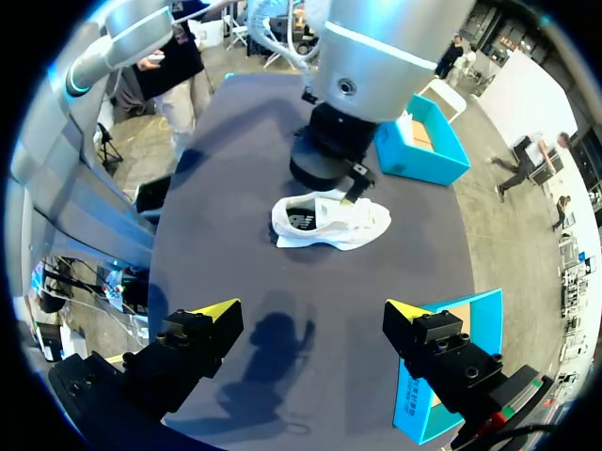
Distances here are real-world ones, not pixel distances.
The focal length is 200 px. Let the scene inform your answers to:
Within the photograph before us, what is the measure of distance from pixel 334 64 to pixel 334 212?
0.29m

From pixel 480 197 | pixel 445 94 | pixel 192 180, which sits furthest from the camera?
pixel 480 197

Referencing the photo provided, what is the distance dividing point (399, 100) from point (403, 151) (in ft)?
1.34

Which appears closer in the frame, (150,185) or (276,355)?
(276,355)

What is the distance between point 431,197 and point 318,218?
1.458 feet

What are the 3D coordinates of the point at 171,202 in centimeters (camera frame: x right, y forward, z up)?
(-39.6, 44.3, 7.9)

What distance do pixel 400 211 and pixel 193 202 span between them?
1.906 ft

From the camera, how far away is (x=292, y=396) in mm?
335

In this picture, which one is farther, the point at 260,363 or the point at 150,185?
the point at 150,185

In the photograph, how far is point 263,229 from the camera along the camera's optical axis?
0.46 m

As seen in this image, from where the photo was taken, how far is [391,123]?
0.50 m

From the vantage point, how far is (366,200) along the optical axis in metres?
0.42

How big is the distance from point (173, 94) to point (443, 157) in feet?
3.88

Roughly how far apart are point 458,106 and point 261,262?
206.5 cm

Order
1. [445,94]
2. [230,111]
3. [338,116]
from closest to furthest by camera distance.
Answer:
[338,116] < [230,111] < [445,94]

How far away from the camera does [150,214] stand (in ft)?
2.75

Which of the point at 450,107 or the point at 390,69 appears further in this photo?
the point at 450,107

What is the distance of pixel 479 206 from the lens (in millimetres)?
1730

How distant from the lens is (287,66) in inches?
81.97

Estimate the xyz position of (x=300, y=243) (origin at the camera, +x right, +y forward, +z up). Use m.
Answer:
(-0.030, 0.441, -0.029)

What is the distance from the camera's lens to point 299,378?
35.5 centimetres

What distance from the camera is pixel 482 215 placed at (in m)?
1.69

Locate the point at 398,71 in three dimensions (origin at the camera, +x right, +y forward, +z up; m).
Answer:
(0.060, 0.097, 0.113)
